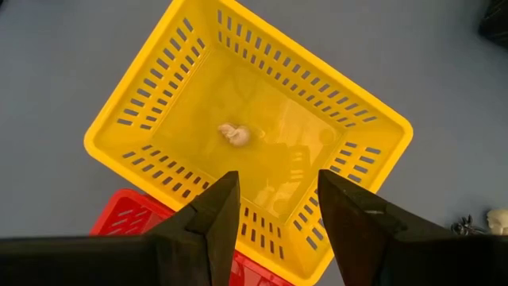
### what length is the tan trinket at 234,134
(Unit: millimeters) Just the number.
21

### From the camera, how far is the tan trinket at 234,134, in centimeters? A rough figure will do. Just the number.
19

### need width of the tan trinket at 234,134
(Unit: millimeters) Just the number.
15

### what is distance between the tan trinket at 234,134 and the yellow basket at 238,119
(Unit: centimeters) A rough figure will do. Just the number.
2

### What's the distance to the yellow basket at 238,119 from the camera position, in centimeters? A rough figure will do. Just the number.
20

